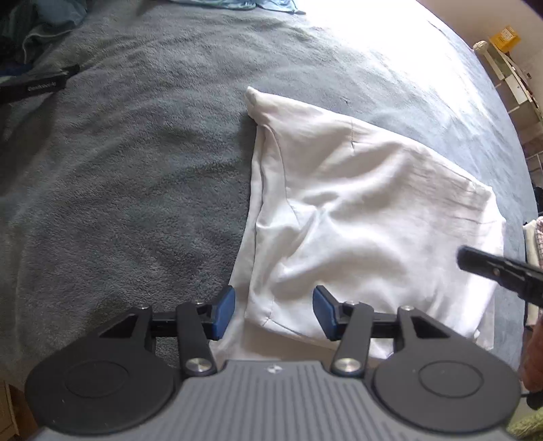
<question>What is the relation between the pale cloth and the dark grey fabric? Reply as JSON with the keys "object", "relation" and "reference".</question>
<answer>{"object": "pale cloth", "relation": "on", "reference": "dark grey fabric"}</answer>
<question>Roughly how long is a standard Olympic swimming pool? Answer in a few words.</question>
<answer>50 metres</answer>
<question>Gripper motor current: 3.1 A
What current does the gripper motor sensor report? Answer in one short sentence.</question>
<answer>The gripper motor current is 3.1 A.</answer>
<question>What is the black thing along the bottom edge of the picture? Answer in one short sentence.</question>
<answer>It is the gripper that the camera is mounted with.</answer>
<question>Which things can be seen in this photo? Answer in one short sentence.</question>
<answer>A white cloth, a large grey fabric, black gripper fingers and a small yellow item are in view.</answer>
<question>Is the gap between the camera and point (83,184) smaller than 40 centimeters? Format: JSON</question>
<answer>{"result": true}</answer>
